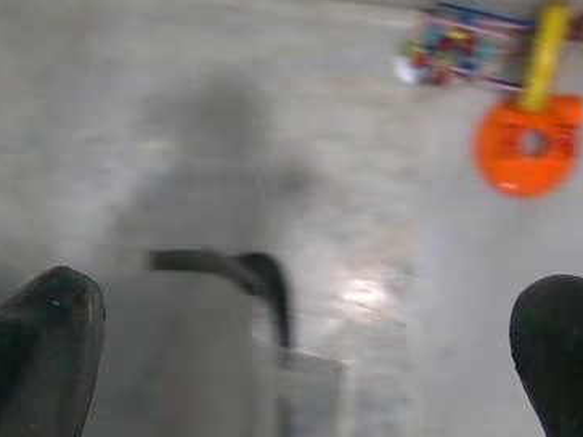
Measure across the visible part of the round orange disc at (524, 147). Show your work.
Actual span ~ 8.6 cm
Endpoints: (476, 147), (577, 147)
Span in the image = 577 - 476 = 101 px
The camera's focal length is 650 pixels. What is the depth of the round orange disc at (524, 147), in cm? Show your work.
Distance from the camera = focal length * actual span / span in the image = 650 * 8.6 / 101 = 55.3 cm
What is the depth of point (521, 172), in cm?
58.0
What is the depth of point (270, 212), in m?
0.614
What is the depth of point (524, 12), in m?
0.549
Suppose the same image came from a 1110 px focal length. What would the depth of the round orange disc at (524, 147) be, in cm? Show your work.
Distance from the camera = focal length * actual span / span in the image = 1110 * 8.6 / 101 = 94.5 cm
